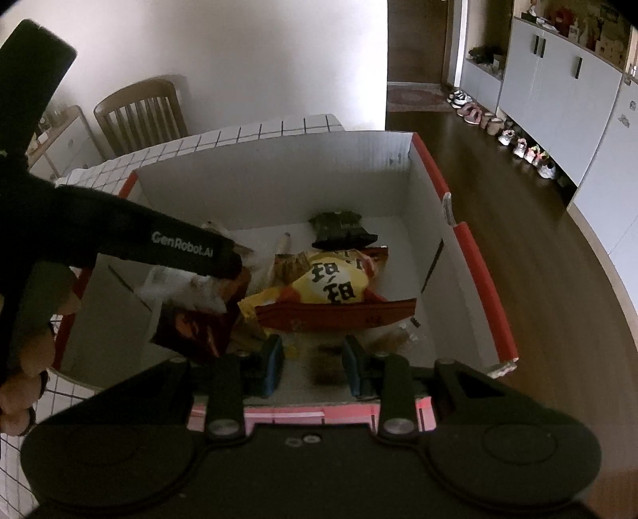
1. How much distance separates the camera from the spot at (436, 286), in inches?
about 8.7 inches
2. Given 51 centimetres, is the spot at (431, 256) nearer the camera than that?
yep
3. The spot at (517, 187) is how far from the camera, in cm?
about 147.0 centimetres
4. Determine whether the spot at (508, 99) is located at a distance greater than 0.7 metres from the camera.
yep
